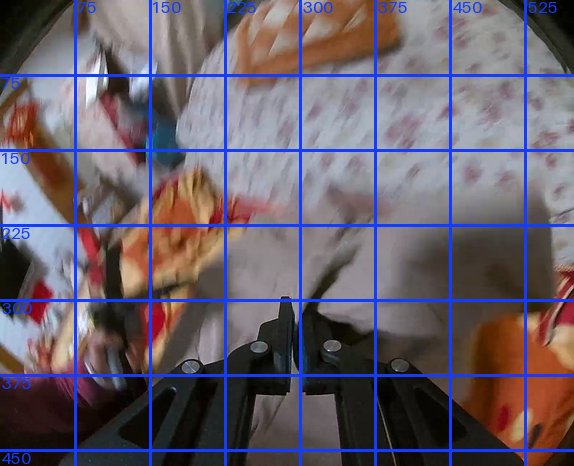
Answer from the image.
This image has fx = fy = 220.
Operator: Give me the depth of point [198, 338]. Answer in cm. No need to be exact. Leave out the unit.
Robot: 29
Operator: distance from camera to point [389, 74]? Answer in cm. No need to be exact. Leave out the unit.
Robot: 26
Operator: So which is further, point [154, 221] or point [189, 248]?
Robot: point [154, 221]
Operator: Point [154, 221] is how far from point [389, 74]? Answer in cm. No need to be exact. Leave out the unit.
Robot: 72
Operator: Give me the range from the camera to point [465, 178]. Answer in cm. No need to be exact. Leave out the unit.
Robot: 23
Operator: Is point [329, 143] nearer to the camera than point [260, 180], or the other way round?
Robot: point [329, 143]
